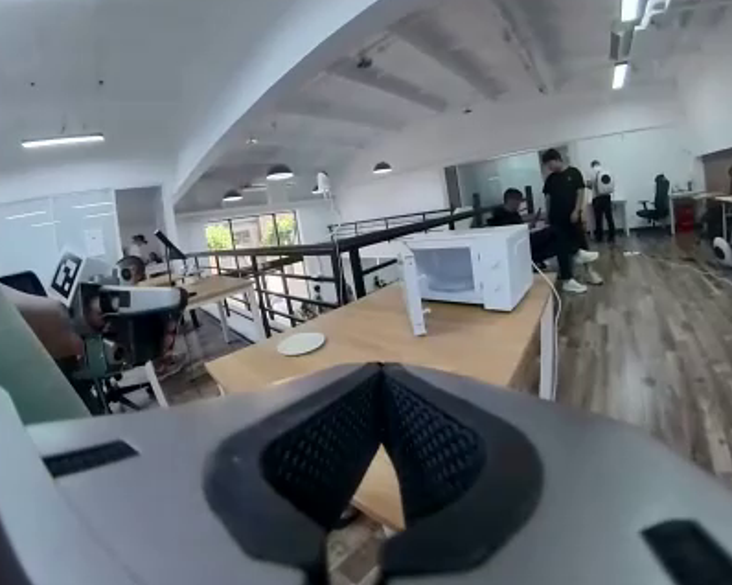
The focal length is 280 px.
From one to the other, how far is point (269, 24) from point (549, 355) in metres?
2.86

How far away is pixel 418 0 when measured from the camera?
2.744 feet

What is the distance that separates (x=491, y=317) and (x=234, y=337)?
10.264 feet

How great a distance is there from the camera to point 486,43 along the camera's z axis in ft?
9.42

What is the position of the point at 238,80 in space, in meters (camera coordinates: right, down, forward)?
(-1.200, -1.832, 1.916)

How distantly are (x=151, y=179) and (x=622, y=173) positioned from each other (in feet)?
29.64

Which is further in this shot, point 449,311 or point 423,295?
point 423,295

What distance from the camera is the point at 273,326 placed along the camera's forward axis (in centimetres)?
282.6

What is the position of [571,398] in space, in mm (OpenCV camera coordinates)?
(1129, 650, 1345)

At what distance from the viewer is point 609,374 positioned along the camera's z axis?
138.5 cm

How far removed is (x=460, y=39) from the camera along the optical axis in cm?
284.2

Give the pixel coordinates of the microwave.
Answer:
(471, 267)

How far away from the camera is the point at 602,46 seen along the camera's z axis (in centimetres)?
236.3

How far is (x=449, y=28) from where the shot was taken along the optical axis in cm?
258.4

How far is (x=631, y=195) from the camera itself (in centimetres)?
388.0

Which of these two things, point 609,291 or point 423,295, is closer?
point 423,295

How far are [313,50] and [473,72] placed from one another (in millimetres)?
4379

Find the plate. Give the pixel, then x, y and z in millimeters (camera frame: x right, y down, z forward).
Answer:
[300, 341], at (-220, 168, 951)
